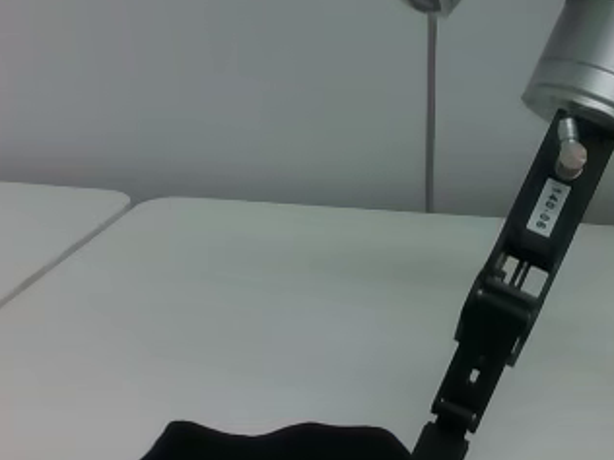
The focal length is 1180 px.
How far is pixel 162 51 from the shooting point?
0.83 metres

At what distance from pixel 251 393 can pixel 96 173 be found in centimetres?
35.7

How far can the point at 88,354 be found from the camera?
1.973ft

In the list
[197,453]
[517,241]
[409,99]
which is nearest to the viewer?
[517,241]

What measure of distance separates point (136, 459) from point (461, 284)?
0.25 meters

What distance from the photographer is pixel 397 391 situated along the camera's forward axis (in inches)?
21.98

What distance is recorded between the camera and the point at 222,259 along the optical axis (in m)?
0.72

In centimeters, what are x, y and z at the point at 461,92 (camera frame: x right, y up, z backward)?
(10.4, 9.3, -79.1)

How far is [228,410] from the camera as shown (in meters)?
0.54

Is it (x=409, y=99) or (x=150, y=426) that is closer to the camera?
(x=150, y=426)

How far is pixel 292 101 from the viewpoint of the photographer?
2.686 ft

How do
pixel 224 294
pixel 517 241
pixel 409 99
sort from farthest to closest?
pixel 409 99
pixel 224 294
pixel 517 241

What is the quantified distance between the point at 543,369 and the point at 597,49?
20.9 cm

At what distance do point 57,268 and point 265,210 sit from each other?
0.16 metres

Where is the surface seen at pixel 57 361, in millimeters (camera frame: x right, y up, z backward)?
(-124, -65, -592)

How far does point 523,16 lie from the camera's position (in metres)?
0.77

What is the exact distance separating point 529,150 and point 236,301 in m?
0.25

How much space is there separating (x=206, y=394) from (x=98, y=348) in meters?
0.08

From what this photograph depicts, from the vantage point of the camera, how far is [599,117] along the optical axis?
413mm

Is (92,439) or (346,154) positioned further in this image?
(346,154)

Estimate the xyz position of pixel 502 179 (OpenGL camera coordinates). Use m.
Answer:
(0.133, 0.034, -0.803)

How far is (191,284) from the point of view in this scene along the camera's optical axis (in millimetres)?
686
